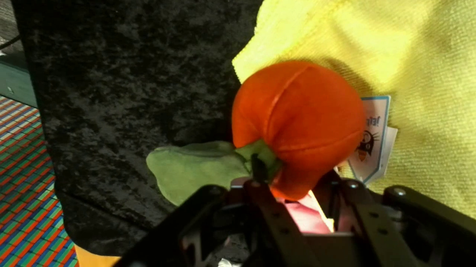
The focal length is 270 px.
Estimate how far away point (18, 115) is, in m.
1.24
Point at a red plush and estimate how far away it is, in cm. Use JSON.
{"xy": [298, 108], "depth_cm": 13.6}
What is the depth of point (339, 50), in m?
0.16
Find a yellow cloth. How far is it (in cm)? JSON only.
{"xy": [397, 45], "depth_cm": 13.8}
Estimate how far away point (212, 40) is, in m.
0.19
